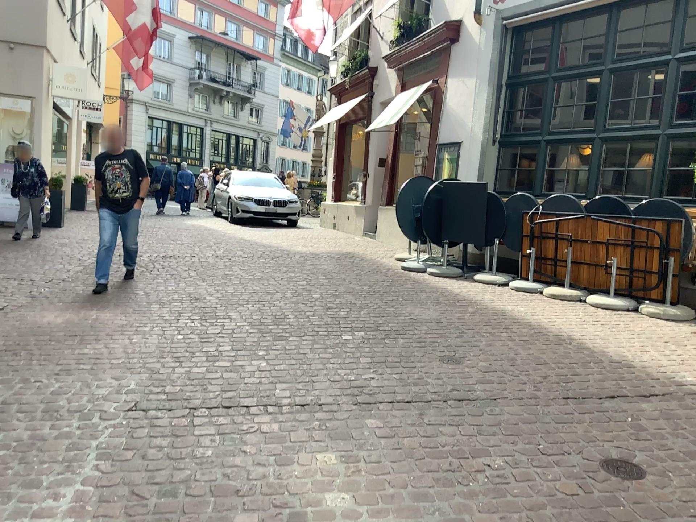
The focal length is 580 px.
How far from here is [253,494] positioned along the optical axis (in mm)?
2264

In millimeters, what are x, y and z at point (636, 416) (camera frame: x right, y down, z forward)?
(1560, 821, 3074)

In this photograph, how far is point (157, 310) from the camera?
4.89 meters

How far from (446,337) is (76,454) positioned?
2754 millimetres

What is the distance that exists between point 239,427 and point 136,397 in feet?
2.24

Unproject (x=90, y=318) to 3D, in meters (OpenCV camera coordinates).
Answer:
(-1.99, 0.45, 4.57)

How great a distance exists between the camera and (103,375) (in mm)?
3412

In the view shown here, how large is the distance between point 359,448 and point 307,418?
394 millimetres

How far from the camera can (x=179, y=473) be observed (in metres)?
2.40

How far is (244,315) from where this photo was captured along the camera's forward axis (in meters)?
4.87

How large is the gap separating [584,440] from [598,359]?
1386mm

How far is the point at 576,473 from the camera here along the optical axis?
2.47m

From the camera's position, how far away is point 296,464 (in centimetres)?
249

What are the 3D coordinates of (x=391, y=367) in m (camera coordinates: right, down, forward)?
(0.32, 0.68, 3.74)

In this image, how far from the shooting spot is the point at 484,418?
2988mm

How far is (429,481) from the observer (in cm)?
238

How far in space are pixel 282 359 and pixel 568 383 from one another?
1.80m
